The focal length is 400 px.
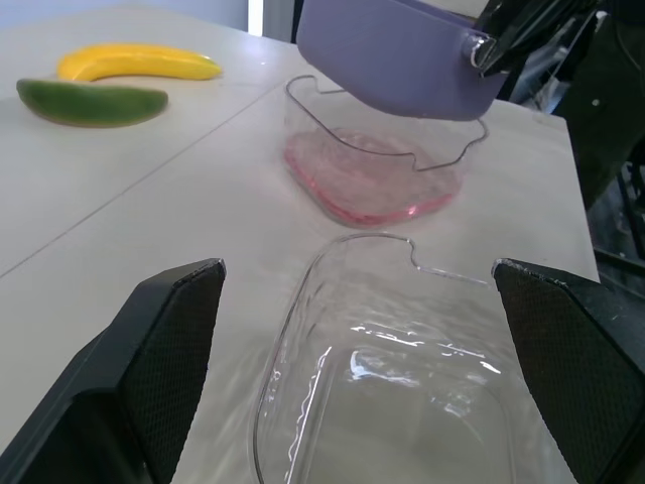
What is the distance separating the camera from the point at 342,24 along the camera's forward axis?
0.838 ft

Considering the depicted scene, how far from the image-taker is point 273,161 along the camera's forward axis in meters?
0.384

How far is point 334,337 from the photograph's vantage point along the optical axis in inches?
9.59

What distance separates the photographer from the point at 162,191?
331mm

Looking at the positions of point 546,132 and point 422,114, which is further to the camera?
point 546,132

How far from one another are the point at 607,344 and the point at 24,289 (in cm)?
28.9

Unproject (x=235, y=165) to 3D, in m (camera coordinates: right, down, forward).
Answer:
(-0.083, -0.069, 0.372)

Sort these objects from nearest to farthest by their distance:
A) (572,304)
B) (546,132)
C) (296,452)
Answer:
(572,304), (296,452), (546,132)

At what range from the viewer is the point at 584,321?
0.067 meters

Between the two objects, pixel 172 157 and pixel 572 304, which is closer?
pixel 572 304

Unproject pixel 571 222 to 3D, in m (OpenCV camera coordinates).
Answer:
(0.248, -0.016, 0.392)

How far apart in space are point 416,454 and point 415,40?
231 millimetres

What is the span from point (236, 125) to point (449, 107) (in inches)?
9.63

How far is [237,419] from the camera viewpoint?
194 mm

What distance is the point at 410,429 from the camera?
8.25 inches

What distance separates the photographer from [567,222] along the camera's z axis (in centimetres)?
39.1

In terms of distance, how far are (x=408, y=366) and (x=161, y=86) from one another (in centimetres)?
43.1

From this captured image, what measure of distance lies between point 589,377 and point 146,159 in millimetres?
373

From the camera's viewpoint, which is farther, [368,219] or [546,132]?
[546,132]

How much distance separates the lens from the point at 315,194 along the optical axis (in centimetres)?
34.9

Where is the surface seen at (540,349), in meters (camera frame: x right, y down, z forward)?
(0.045, 0.023, 0.081)

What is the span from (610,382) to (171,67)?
1.786 feet

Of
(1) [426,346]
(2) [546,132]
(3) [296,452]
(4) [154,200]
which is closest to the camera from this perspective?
(3) [296,452]
